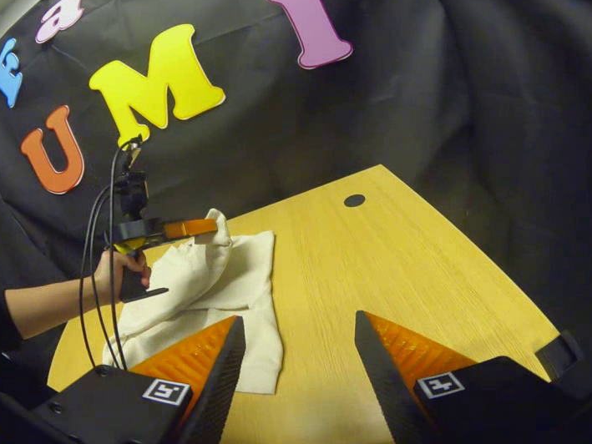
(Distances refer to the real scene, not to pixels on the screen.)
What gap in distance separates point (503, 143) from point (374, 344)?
2.700 feet

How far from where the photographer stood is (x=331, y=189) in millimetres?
761

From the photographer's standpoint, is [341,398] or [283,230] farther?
[283,230]

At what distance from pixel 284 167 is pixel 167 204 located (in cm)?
38.6

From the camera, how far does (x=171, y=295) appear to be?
51.4 cm

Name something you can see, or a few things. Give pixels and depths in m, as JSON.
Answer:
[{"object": "garment", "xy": [236, 288], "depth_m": 0.494}]

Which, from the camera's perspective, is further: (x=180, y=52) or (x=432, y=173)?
(x=432, y=173)

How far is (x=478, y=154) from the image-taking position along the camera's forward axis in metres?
0.718

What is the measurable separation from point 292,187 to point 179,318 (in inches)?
20.27

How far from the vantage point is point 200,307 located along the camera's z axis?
0.473 m

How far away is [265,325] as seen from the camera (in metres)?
0.405

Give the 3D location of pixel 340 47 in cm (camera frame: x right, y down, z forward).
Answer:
(11.7, -51.8, 55.9)

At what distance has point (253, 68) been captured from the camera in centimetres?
57.5

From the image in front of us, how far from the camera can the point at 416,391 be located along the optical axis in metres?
0.069

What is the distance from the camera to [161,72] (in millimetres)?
542

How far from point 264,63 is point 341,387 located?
769 millimetres

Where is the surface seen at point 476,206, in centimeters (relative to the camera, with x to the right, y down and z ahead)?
(65.9, -5.2, 82.4)
